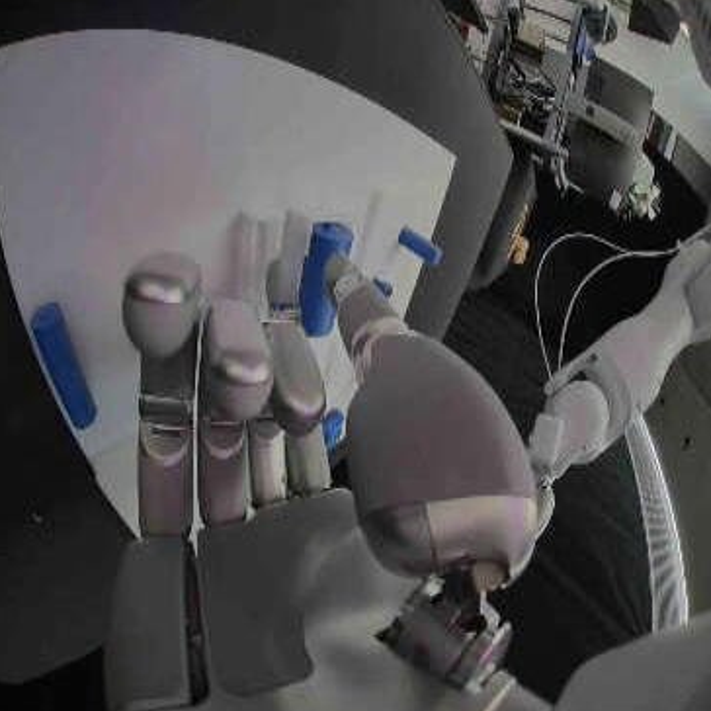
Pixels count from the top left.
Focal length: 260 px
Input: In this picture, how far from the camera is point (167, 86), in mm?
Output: 61 mm.
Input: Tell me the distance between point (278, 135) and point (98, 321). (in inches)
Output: 4.5 in.
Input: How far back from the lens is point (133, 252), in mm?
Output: 83 mm.
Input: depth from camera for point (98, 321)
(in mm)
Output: 81 mm.
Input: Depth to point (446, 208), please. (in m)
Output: 0.332 m.
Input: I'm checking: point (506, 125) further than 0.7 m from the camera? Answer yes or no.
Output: Yes.
